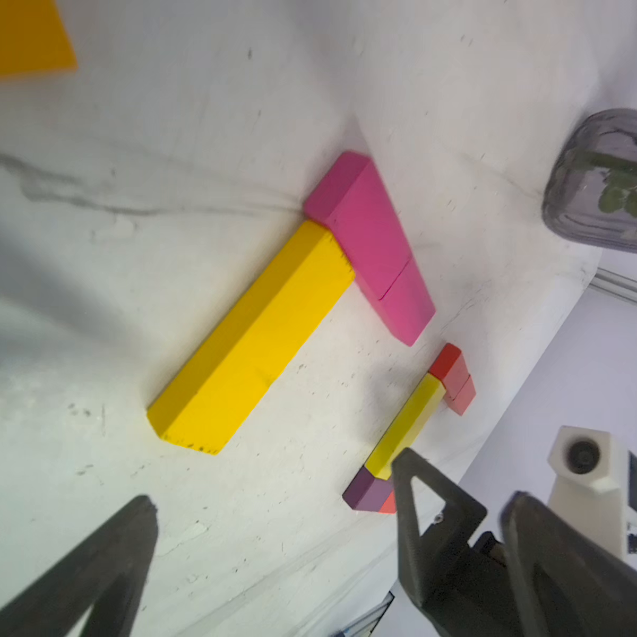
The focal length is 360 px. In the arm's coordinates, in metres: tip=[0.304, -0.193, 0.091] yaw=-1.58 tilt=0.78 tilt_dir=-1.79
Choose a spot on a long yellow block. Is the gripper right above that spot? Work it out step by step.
Long yellow block: pixel (250, 337)
Going straight down, the gripper lands at: (224, 389)
Error right in the picture ≈ 0.013 m
Error up in the picture ≈ 0.015 m
Picture right, in the arm's axes = (cos(yaw), sin(yaw)) = (cos(-1.58), sin(-1.58)) = (-0.009, -1.000)
Picture up, in the arm's axes = (-sin(yaw), cos(yaw)) = (1.000, -0.009)
Move = error right × picture right + error up × picture up = 0.013 × (-0.009, -1.000) + 0.015 × (1.000, -0.009) = (0.015, -0.013) m
New position = tip + move = (0.304, -0.193) + (0.015, -0.013) = (0.319, -0.206) m
Length of the move = √(0.015² + (-0.013)²) = 0.01985 m
Lined up (within 0.02 m)? 0.01985 < 0.02, so yes
